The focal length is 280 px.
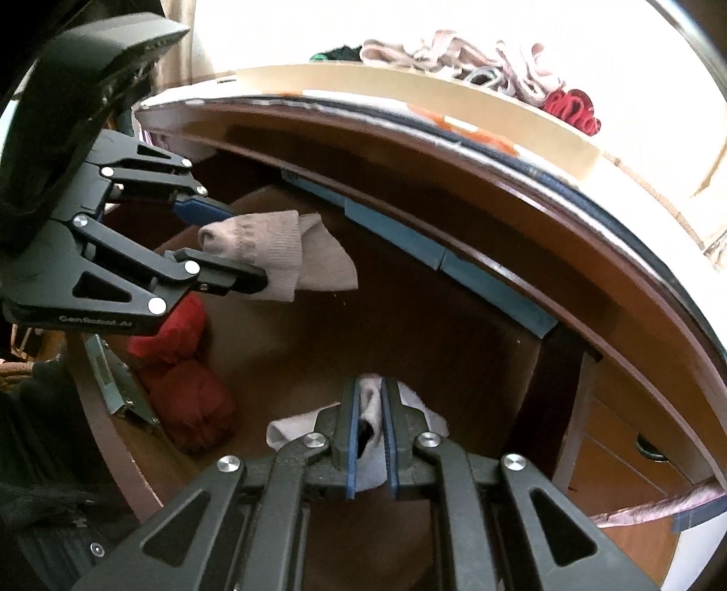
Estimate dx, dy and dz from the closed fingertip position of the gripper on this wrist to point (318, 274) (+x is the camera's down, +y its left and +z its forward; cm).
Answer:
(-5.9, 3.0, 4.2)

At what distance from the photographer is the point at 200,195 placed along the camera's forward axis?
0.405 ft

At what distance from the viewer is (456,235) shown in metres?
0.185

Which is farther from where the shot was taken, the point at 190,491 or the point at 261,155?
the point at 261,155

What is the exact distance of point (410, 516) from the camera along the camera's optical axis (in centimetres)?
14.9

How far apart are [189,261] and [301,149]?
0.165 metres

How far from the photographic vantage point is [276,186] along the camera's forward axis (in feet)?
1.177

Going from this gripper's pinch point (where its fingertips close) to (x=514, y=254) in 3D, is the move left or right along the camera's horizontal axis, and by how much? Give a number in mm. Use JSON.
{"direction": "right", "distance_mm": 97}

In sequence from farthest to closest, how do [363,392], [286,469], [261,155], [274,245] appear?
[261,155] > [274,245] > [363,392] > [286,469]

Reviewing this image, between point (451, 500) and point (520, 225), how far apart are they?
152mm

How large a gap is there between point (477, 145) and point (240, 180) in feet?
0.971

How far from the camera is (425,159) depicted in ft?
0.499

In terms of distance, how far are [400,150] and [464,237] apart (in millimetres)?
74

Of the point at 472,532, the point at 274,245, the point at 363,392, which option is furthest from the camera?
the point at 274,245

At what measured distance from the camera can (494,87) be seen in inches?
6.84

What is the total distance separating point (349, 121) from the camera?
17.0 centimetres

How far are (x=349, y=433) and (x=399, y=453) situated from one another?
0.055 ft

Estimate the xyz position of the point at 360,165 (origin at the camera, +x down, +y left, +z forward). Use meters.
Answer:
(-0.110, 0.004, 0.189)

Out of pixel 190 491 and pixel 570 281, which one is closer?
pixel 190 491

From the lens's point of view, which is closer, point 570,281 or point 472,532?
point 472,532

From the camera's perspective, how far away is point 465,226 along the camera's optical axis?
0.573ft

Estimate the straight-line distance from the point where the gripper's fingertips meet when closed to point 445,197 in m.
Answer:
0.127

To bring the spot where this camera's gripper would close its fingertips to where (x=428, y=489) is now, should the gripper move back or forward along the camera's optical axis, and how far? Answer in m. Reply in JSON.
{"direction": "back", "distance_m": 0.065}

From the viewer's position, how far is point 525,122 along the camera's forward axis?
0.401 ft

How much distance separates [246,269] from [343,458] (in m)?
0.100

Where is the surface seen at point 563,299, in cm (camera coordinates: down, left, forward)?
(-0.8, -13.5, 15.6)

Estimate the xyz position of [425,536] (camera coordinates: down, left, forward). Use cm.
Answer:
(15.1, -4.0, 13.9)
